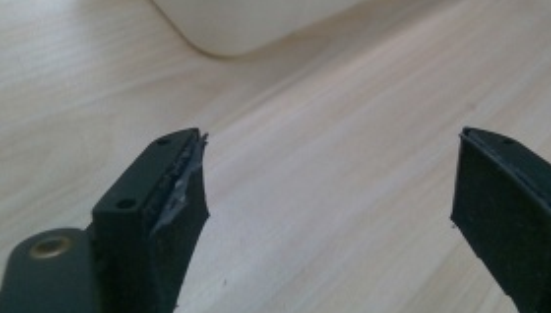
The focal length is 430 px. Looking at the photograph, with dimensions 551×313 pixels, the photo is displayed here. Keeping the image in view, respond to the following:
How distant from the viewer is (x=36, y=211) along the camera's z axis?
168 millimetres

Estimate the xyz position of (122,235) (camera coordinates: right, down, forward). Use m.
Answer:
(-0.024, 0.012, 0.069)

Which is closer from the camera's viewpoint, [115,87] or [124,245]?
[124,245]

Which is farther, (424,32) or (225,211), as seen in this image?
(424,32)

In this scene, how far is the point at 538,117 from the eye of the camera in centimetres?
25.4

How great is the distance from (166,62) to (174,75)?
1.0 cm

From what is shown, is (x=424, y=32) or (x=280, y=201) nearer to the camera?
(x=280, y=201)

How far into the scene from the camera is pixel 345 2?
25.6 cm

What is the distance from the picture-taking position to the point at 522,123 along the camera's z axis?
0.249 m

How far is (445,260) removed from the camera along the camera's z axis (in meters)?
0.191

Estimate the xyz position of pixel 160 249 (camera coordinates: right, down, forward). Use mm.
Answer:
(-20, 16, 74)

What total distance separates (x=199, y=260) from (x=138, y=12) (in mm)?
145

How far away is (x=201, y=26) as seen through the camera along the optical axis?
210 millimetres

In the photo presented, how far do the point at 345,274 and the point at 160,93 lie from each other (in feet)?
0.396

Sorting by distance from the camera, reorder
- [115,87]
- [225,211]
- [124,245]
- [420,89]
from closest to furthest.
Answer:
[124,245] < [225,211] < [115,87] < [420,89]

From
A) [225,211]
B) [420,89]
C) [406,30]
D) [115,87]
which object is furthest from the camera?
[406,30]

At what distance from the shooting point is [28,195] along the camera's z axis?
17.1 centimetres

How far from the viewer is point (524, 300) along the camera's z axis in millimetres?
75

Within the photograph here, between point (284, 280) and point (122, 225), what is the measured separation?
11.5cm

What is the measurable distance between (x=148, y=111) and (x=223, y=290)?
90mm

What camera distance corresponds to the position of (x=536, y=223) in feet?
0.234

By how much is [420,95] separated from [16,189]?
8.10 inches

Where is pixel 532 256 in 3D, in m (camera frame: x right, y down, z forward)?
(0.044, 0.017, 0.073)
